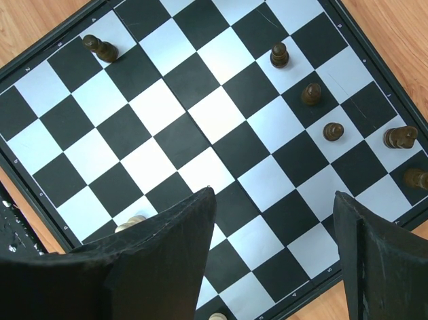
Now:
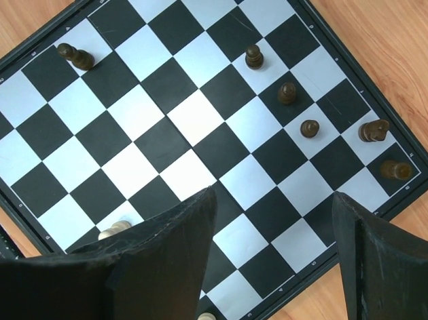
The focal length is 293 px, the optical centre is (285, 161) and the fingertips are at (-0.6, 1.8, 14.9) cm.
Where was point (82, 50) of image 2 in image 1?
[107, 42]
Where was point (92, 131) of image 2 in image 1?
[113, 124]
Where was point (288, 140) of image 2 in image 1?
[310, 142]
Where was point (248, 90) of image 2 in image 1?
[271, 89]
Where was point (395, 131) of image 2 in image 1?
[421, 137]
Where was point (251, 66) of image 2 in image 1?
[275, 65]
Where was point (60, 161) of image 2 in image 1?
[81, 152]
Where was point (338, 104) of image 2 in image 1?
[364, 107]
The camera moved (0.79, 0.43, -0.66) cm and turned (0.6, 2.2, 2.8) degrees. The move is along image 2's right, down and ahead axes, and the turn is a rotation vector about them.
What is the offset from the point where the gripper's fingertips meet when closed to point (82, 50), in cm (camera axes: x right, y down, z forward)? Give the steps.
Match in image 1: (107, 42)
Lens distortion: small
Corrected for the turn = (107, 42) rotated by (-0.6, -2.2, -2.8) degrees = (86, 52)
Parallax in x = 86 - 82 = 4 px, too small to triangulate
Depth by eye ≈ 23.8 cm
Right of the camera ≈ -16.7 cm
Down from the camera ≈ -9.1 cm
From the fingertips = (right, down, depth) - fingertips = (-16.7, -9.1, 23.8) - (-0.6, 1.8, 14.9) = (-16.1, -10.9, 8.9) cm
Would closing now pinch that exact spot? no
